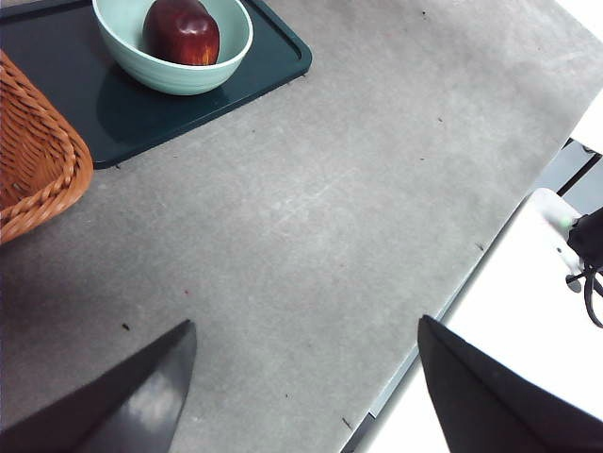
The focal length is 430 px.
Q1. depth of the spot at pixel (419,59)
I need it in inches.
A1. 20.9 inches

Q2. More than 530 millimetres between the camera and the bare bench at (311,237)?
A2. No

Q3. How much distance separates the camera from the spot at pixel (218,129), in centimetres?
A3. 37.1 centimetres

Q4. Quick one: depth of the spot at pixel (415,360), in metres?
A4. 0.336 metres

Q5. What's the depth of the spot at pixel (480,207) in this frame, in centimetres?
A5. 44.6 centimetres

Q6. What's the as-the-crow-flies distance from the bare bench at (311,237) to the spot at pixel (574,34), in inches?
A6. 27.3 inches

